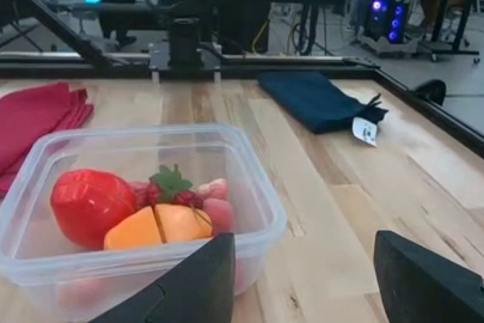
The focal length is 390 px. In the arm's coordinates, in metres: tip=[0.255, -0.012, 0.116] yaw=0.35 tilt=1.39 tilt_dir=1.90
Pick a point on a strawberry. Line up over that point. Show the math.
Strawberry: at (187, 199)
Going straight down, the gripper lands: below the picture
Error right in the picture ~ -0.065 m
Error up in the picture ~ 0.172 m
Picture right, in the arm's axes = (cos(yaw), sin(yaw)) = (cos(0.35), sin(0.35)) = (0.939, 0.343)
Picture up, in the arm's axes = (-sin(yaw), cos(yaw)) = (-0.343, 0.939)
Move = error right * picture right + error up * picture up = -0.065 * (0.939, 0.343) + 0.172 * (-0.343, 0.939) = (-0.120, 0.139) m
New position = tip + move = (0.255, -0.012) + (-0.120, 0.139) = (0.135, 0.127) m
Distance to move = sqrt((-0.120)**2 + 0.139**2) = 0.184 m
Lined up already (within 0.02 m)? 0.184 >= 0.02, so no
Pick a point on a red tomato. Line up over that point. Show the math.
Red tomato: at (93, 201)
Going straight down, the gripper lands: below the picture
Error right in the picture ~ -0.128 m
Error up in the picture ~ 0.147 m
Picture right, in the arm's axes = (cos(yaw), sin(yaw)) = (cos(0.35), sin(0.35)) = (0.939, 0.343)
Picture up, in the arm's axes = (-sin(yaw), cos(yaw)) = (-0.343, 0.939)
Move = error right * picture right + error up * picture up = -0.128 * (0.939, 0.343) + 0.147 * (-0.343, 0.939) = (-0.171, 0.094) m
New position = tip + move = (0.255, -0.012) + (-0.171, 0.094) = (0.084, 0.082) m
Distance to move = sqrt((-0.171)**2 + 0.094**2) = 0.195 m
Lined up already (within 0.02 m)? 0.195 >= 0.02, so no
